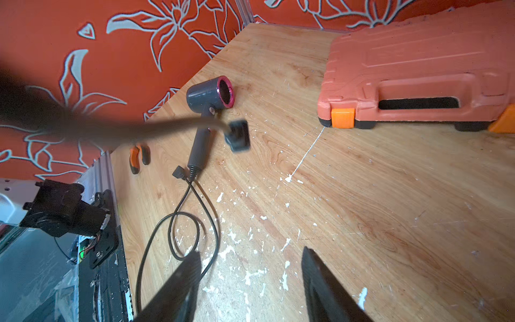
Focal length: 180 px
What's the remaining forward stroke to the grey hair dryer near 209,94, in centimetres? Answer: 40.4cm along the approach axis.
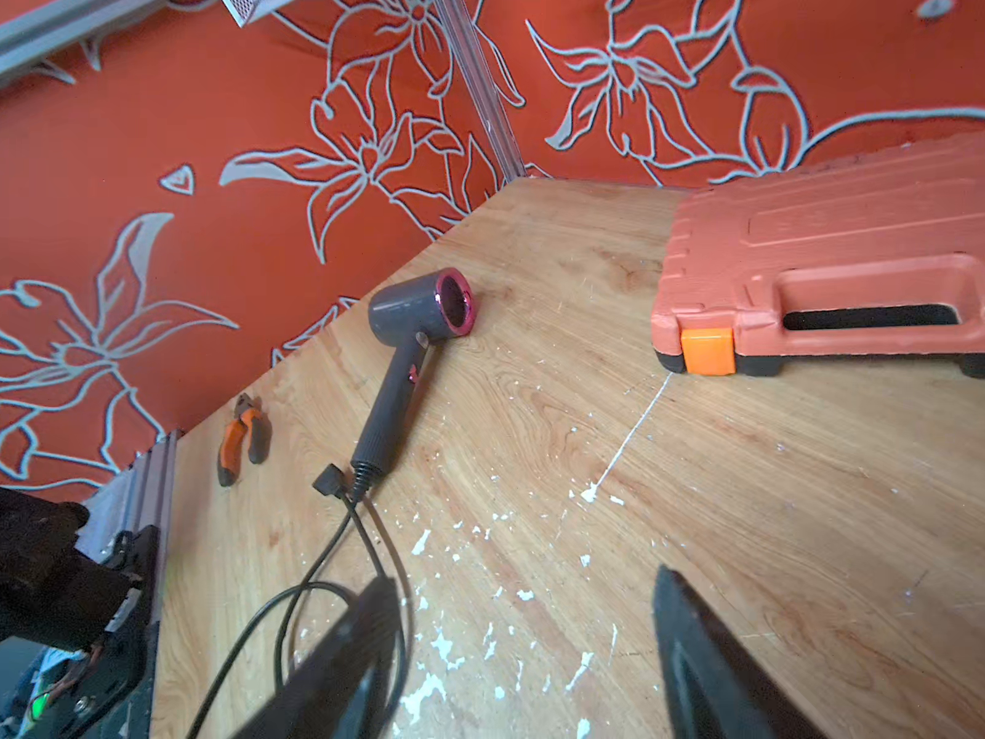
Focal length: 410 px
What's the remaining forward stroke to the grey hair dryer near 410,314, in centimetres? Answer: 38.4cm along the approach axis.
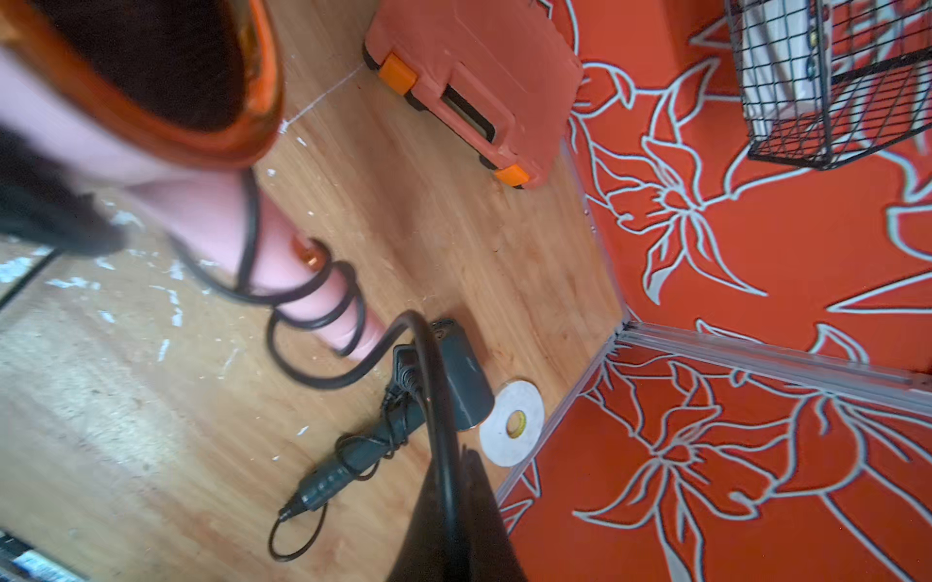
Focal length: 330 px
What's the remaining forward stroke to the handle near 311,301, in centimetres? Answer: 8.5cm along the approach axis.
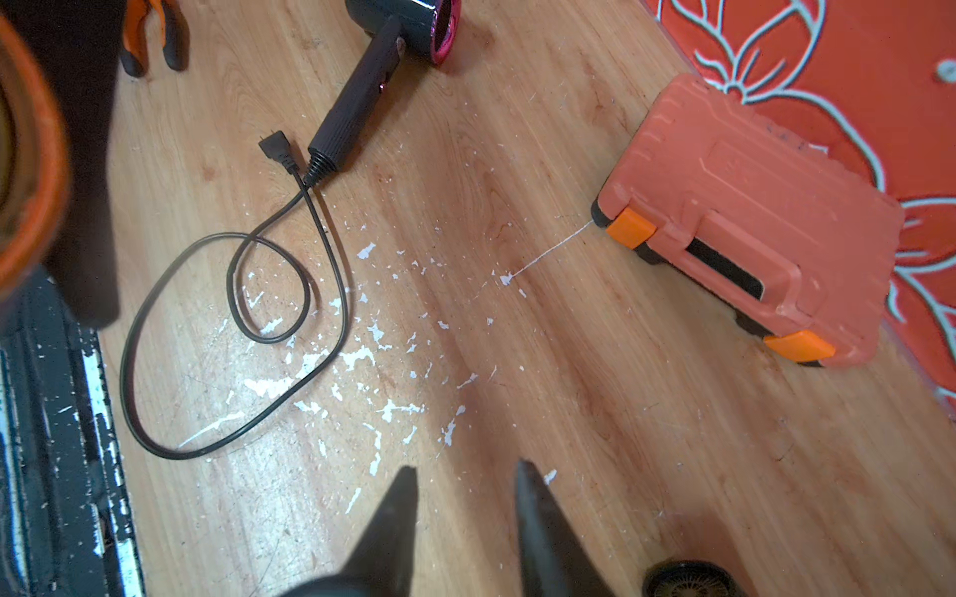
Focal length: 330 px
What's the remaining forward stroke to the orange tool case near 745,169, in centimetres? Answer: 29.0cm along the approach axis.
